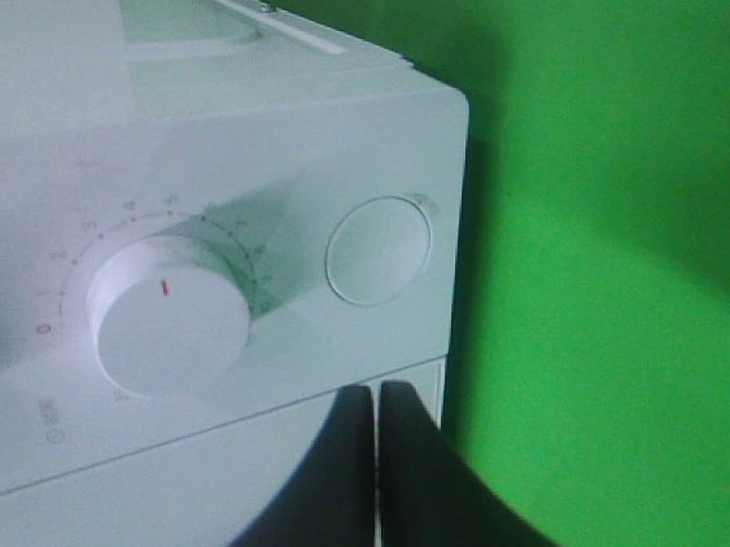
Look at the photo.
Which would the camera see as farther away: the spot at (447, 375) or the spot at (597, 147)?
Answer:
The spot at (447, 375)
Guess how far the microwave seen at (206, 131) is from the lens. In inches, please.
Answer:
5.9 inches
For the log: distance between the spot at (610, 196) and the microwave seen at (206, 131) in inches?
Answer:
3.9 inches
